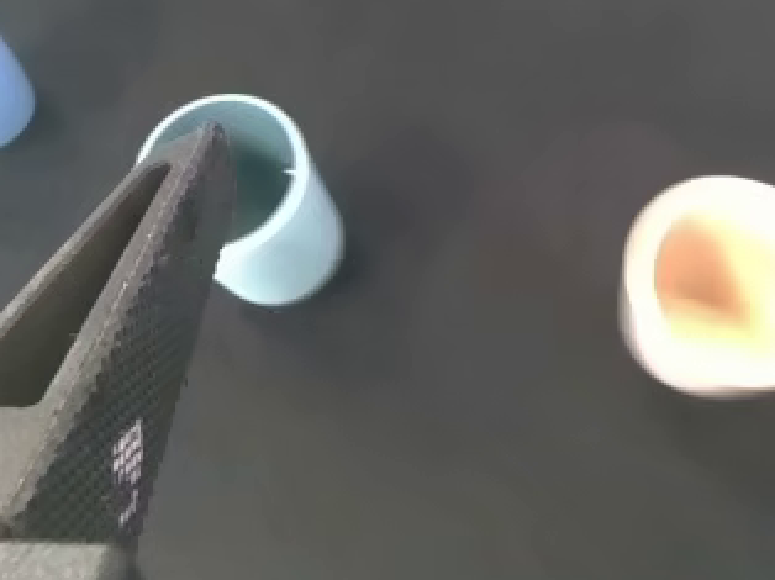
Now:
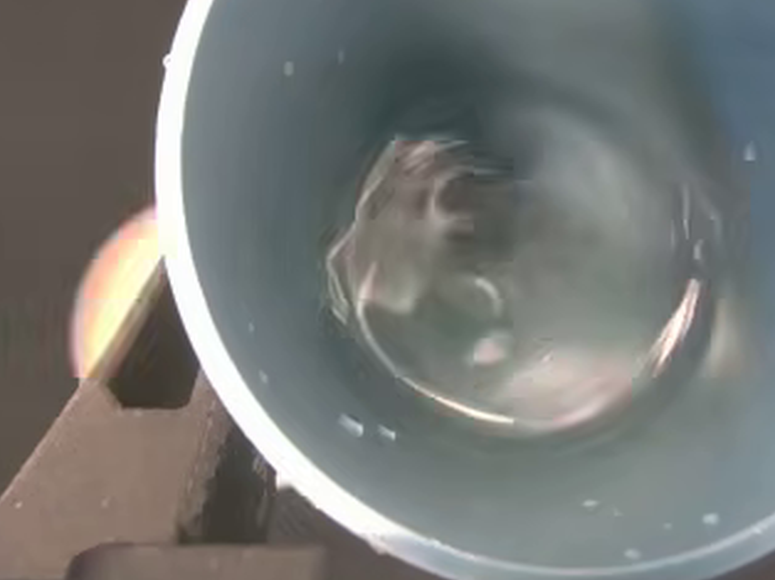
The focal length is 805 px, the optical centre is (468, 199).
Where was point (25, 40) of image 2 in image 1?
[520, 89]
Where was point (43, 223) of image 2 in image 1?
[535, 221]
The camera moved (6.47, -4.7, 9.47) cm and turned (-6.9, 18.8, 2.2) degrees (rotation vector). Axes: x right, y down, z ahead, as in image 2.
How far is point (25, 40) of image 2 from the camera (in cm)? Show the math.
Match in image 1: (520, 89)
Lens distortion: small
Corrected for the turn = (520, 89) rotated by (6.9, -18.8, -2.2) degrees = (242, -15)
Disparity in x = 242 - 25 = 217 px
Pixels from centre = 242 - 468 = -226 px
Depth = (focal length × move right - pixels from centre × move ahead) / disparity = (805 × 6.47 - (-226) × 9.47) / 217 = (5208.35 - (-2140.22)) / 217 = 7348.57 / 217 = 33.9 cm
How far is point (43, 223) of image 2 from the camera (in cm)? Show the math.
Match in image 1: (535, 221)
Lens distortion: small
Corrected for the turn = (535, 221) rotated by (6.9, -18.8, -2.2) degrees = (265, 125)
Disparity in x = 265 - 43 = 222 px
Pixels from centre = 265 - 468 = -203 px
Depth = (focal length × move right - pixels from centre × move ahead) / disparity = (805 × 6.47 - (-203) × 9.47) / 222 = (5208.35 - (-1922.41)) / 222 = 7130.76 / 222 = 32.1 cm
